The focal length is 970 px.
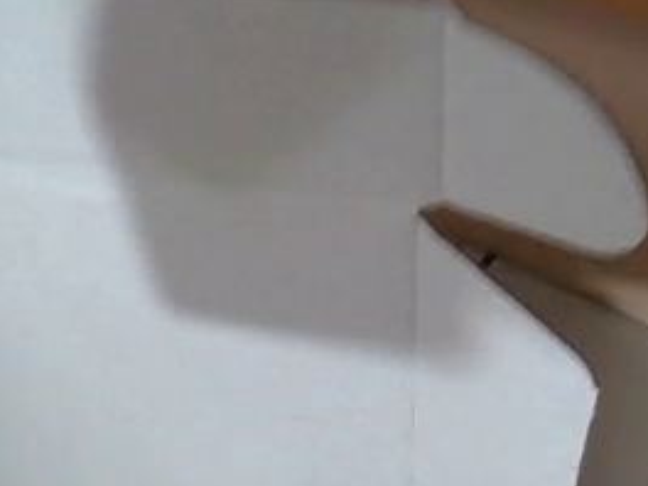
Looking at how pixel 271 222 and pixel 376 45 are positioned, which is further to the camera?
pixel 271 222

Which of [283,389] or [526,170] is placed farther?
[283,389]

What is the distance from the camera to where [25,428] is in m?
0.180

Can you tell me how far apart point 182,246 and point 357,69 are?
0.041 meters

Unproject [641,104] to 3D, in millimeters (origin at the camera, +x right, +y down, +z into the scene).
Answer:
(82, -35, 257)

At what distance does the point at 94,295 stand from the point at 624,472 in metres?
0.172

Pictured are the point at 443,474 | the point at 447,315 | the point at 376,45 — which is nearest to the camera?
the point at 376,45

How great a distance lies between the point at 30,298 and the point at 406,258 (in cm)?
6.5

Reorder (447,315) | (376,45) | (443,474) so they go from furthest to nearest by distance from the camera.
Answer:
(443,474)
(447,315)
(376,45)

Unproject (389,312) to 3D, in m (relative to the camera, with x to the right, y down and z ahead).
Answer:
(0.009, 0.010, 0.133)

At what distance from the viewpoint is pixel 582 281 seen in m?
0.311

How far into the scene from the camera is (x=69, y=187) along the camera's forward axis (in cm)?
13.8

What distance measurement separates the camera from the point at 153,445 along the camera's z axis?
17.1cm

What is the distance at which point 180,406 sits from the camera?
0.531 feet

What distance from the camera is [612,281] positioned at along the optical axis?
30.1 centimetres

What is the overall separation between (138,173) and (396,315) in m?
0.040

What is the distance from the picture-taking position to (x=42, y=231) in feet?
0.477

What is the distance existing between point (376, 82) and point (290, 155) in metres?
0.016

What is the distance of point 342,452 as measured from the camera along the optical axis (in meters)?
0.156

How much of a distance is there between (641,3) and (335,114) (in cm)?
15.2

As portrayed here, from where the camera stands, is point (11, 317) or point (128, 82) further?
point (11, 317)

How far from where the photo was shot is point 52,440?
179 millimetres

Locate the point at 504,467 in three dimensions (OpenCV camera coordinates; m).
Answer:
(0.027, 0.033, 0.141)
